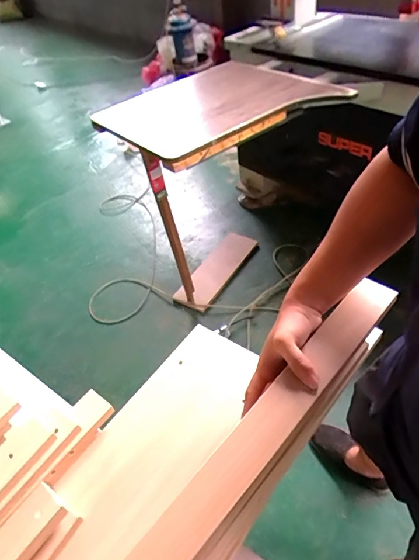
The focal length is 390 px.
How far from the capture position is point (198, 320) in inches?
62.24

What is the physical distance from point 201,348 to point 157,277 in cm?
113.2

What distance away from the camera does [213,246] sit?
180.6 cm

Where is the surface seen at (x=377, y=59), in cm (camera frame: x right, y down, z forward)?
(65.1, -85.2, 150.5)

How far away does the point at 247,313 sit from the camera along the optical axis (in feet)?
5.11

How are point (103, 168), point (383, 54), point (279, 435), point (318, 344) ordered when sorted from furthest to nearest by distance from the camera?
point (103, 168), point (383, 54), point (318, 344), point (279, 435)

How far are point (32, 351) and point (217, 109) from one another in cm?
115.7

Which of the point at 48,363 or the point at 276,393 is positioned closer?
the point at 276,393

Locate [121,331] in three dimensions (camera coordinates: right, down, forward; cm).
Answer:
(-35.9, 21.1, 159.3)

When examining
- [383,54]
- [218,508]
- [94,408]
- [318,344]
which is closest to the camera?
[218,508]

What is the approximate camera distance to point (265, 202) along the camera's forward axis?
1981 millimetres

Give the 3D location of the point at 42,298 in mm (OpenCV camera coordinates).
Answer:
(-732, 83, 1710)

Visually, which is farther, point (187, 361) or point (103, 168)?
point (103, 168)

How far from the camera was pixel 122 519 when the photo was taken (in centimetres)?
50.6

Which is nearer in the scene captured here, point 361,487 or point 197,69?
point 361,487

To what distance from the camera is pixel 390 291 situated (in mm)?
499

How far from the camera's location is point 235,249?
1.79 meters

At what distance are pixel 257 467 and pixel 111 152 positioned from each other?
2.35 meters

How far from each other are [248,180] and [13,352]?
4.389 ft

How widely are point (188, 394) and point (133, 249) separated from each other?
4.403 feet

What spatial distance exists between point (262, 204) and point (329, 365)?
1614 mm

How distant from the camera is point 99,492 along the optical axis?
1.719ft

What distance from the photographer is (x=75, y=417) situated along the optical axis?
557mm
